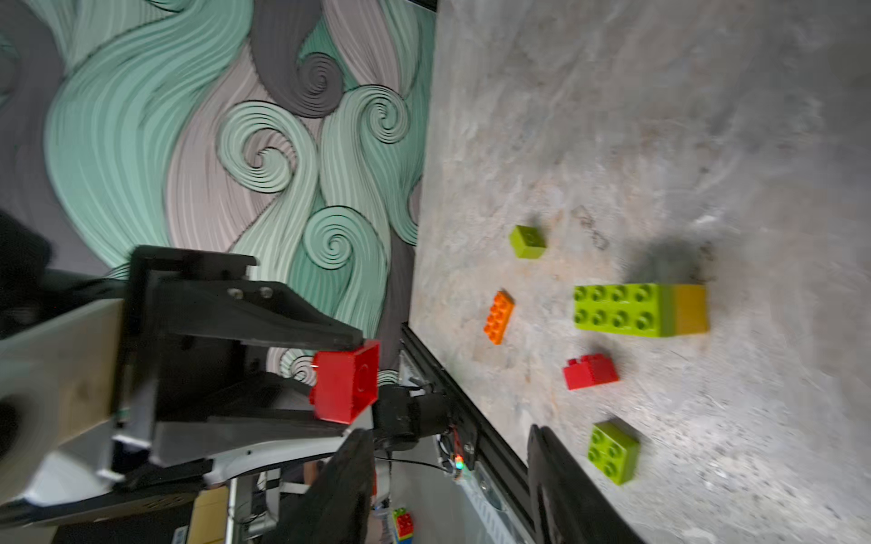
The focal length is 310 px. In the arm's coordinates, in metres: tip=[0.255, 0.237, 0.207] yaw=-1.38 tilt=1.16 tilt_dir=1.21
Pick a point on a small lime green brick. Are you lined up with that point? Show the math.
Small lime green brick: at (527, 242)
Going straight down, the gripper lands at: (747, 364)
Error right in the picture ~ -0.170 m
Error up in the picture ~ 0.087 m
Picture right, in the arm's axes = (cos(yaw), sin(yaw)) = (cos(-1.38), sin(-1.38)) = (0.190, -0.982)
Picture up, in the arm's axes = (-sin(yaw), cos(yaw)) = (0.982, 0.190)
Move = error right * picture right + error up * picture up = -0.170 * (0.190, -0.982) + 0.087 * (0.982, 0.190) = (0.053, 0.183) m
Goal = tip + move = (0.255, 0.237) + (0.053, 0.183) = (0.308, 0.420) m
Distance to move = sqrt(0.053**2 + 0.183**2) = 0.191 m
Lined up (within 0.02 m)? 0.191 >= 0.02, so no
